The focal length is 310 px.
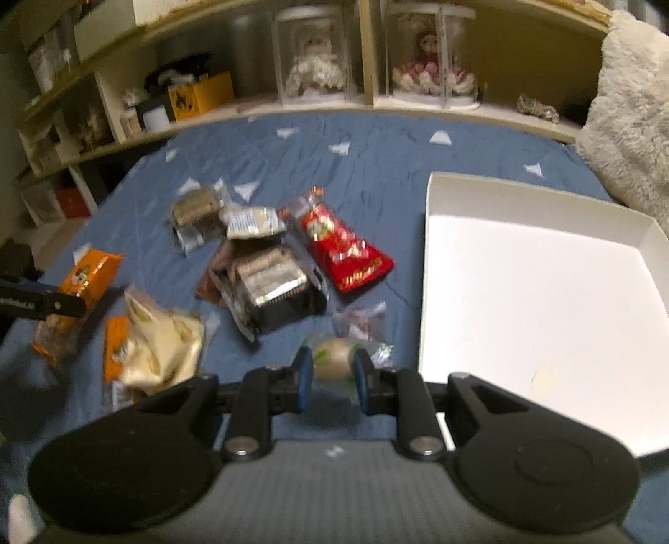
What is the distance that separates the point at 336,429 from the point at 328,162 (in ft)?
1.096

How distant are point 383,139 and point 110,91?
758 millimetres

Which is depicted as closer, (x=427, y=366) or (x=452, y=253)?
(x=427, y=366)

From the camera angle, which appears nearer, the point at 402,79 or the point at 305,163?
the point at 305,163

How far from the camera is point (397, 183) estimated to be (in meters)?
0.362

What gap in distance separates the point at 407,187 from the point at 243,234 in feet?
0.662

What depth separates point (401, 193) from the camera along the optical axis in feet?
1.144

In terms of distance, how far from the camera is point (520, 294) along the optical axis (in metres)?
0.244

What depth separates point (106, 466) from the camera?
0.040 metres

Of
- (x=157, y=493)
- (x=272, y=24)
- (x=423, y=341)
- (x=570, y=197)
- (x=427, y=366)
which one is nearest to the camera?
(x=157, y=493)

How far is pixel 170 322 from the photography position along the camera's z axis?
208 millimetres

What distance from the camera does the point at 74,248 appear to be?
0.333 metres

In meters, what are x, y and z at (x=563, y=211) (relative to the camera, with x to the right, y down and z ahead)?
(0.258, -0.082, 0.274)

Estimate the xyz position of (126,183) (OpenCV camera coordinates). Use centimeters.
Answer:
(-36.7, -17.6, 43.9)

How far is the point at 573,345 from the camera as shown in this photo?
0.202 m

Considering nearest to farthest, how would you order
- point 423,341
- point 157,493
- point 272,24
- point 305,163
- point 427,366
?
point 157,493, point 423,341, point 427,366, point 305,163, point 272,24

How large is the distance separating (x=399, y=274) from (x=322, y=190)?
0.448 feet

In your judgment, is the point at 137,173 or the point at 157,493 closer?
the point at 157,493

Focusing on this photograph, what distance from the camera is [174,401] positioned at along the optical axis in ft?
0.247

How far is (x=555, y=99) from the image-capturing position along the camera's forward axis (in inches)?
21.68

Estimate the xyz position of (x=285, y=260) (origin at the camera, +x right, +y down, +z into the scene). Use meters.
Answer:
(-0.040, -0.019, 0.255)

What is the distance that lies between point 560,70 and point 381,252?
780 mm

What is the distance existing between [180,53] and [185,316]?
95.4cm
